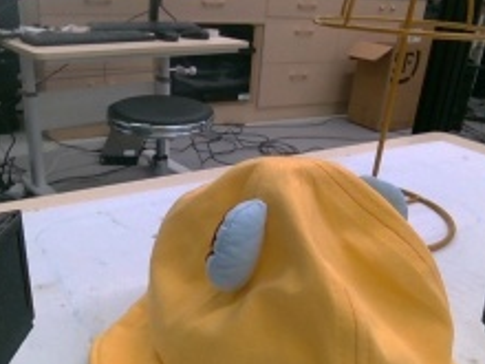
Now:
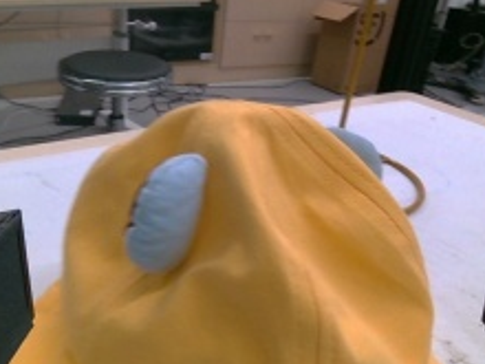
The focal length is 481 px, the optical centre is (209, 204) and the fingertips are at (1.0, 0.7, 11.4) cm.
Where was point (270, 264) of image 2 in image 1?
[318, 283]
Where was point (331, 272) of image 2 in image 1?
[365, 291]
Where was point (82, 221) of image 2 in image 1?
[165, 252]
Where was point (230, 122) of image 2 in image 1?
[284, 175]
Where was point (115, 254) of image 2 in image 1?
[193, 277]
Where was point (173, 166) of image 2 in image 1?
[242, 209]
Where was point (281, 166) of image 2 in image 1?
[324, 208]
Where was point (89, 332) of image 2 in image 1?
[174, 338]
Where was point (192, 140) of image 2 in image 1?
[255, 189]
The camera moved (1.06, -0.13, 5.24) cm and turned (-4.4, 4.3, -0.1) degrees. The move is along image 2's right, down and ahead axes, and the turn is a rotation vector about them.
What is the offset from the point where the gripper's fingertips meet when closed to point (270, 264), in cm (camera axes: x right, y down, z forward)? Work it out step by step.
Same point in image 1: (318, 283)
Lens distortion: small
With the camera's turn undone = (318, 283) rotated by (4.4, -4.3, 0.1) degrees = (280, 245)
Parallax in y = 245 - 264 = -19 px
Pixels from centre = 245 - 204 = 41 px
Depth = (focal length × move down - pixels from centre × move ahead) / parallax = (481 × (-0.13) - 41 × 5.24) / (-19) = (-62.53 - 214.84) / (-19) = -277.37 / (-19) = 14.6 cm
Right of the camera = (x - centre x) × depth / focal length = (270 - 209) × 14.6 / 481 = 1.9 cm
Down from the camera = (y - centre y) × depth / focal length = (264 - 204) × 14.6 / 481 = 1.8 cm
From the fingertips = (right, down, depth) - fingertips = (1.9, 1.8, 14.6) - (1.0, 0.7, 11.4) = (0.9, 1.1, 3.2) cm
Would closing now pinch that exact spot? no
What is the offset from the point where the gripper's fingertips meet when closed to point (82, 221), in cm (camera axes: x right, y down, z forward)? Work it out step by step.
Same point in image 1: (165, 252)
Lens distortion: small
With the camera's turn undone = (165, 252) rotated by (4.4, -4.3, 0.1) degrees = (129, 215)
Parallax in x = 129 - 82 = 47 px
Pixels from centre = 129 - 209 = -80 px
Depth = (focal length × move right - pixels from centre × move ahead) / parallax = (481 × 1.06 - (-80) × 5.24) / 47 = (509.86 - (-419.2)) / 47 = 929.06 / 47 = 19.8 cm
Right of the camera = (x - centre x) × depth / focal length = (82 - 209) × 19.8 / 481 = -5.2 cm
Down from the camera = (y - centre y) × depth / focal length = (221 - 204) × 19.8 / 481 = 0.7 cm
From the fingertips = (right, down, depth) - fingertips = (-5.2, 0.7, 19.8) - (1.0, 0.7, 11.4) = (-6.2, 0.0, 8.4) cm
Would closing now pinch that exact spot? no
